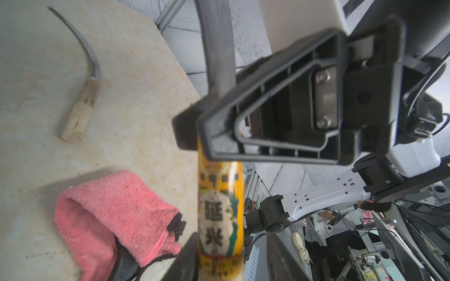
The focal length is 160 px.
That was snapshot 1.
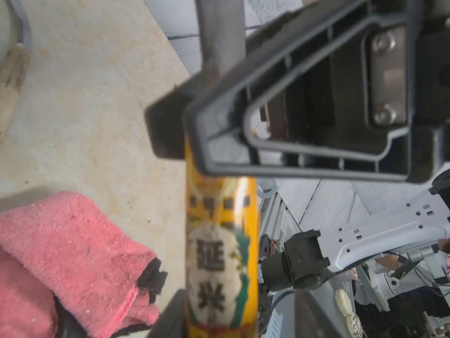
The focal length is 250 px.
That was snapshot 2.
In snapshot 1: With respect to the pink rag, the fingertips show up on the right side of the frame.
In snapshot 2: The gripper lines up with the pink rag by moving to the left.
